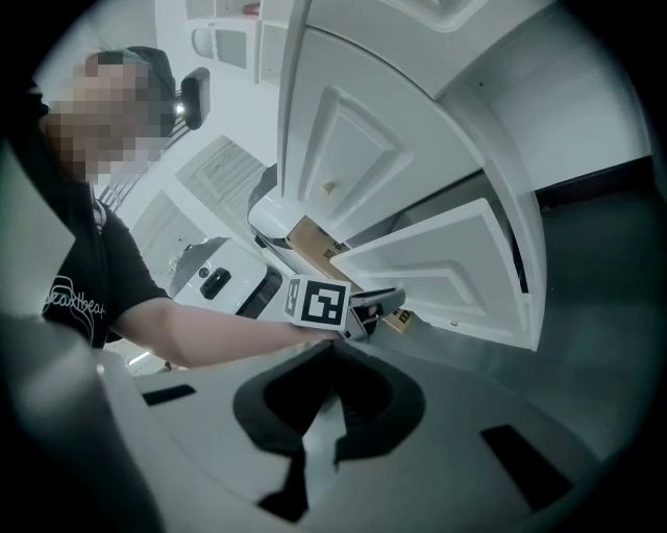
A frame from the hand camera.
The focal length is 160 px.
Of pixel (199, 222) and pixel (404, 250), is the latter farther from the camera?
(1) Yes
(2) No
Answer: (2) No
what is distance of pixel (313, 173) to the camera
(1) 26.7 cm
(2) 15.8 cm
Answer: (1) 26.7 cm
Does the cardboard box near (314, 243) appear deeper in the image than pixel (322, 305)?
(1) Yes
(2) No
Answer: (1) Yes
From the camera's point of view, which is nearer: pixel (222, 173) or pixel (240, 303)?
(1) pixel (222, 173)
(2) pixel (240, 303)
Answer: (2) pixel (240, 303)
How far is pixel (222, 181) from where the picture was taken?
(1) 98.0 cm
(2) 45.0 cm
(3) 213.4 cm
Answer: (3) 213.4 cm
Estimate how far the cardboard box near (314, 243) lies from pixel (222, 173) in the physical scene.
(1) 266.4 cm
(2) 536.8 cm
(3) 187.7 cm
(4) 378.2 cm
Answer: (1) 266.4 cm
